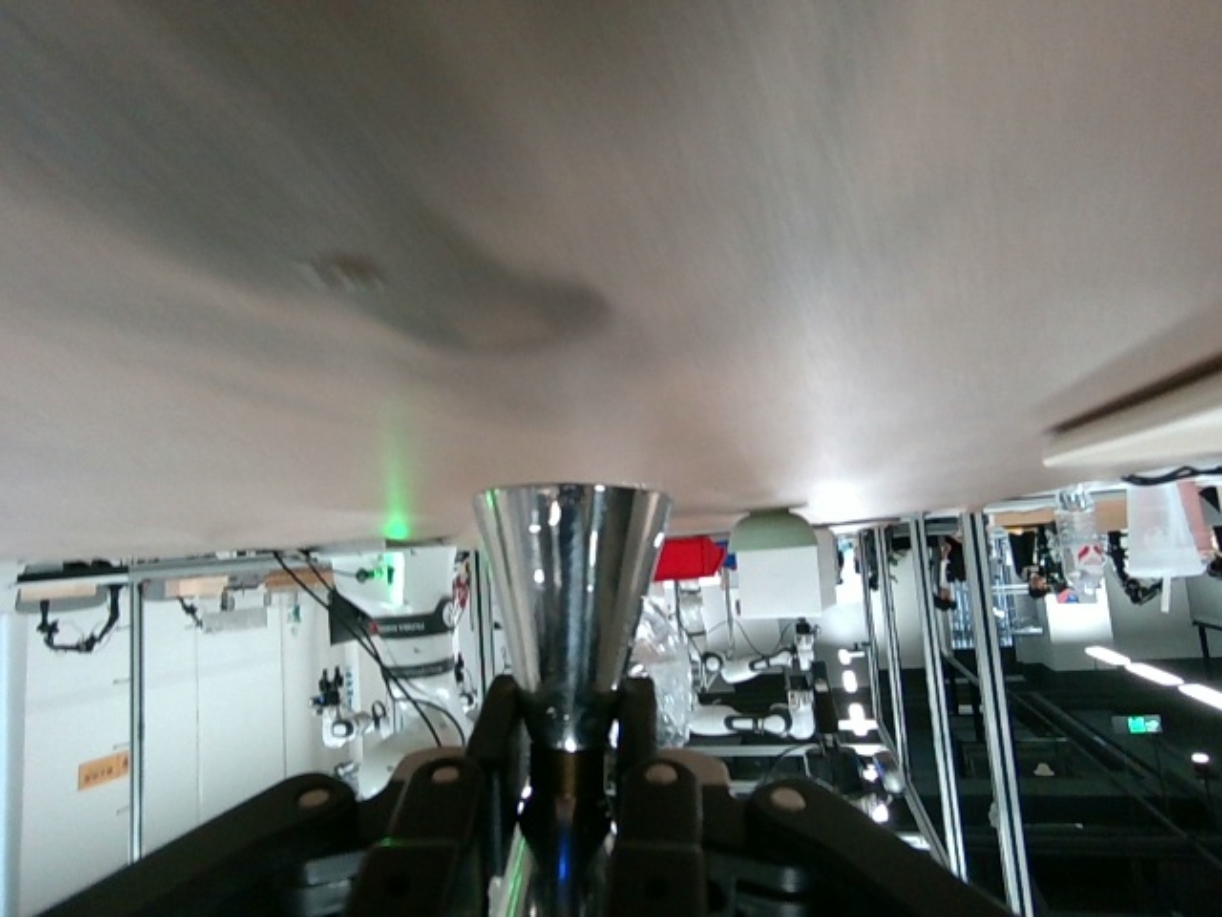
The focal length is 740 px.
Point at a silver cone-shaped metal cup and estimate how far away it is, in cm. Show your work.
Location: (569, 545)
Opposite edges: (572, 486), (572, 749)
Apparent span = 749 - 486 = 263 px
Physical span ≈ 4.9 cm
Depth = focal length × physical span / apparent span = 740 × 4.9 / 263 = 13.8 cm
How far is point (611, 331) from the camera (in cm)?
14.7
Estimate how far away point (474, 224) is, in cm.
9.6
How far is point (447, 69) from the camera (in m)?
0.066
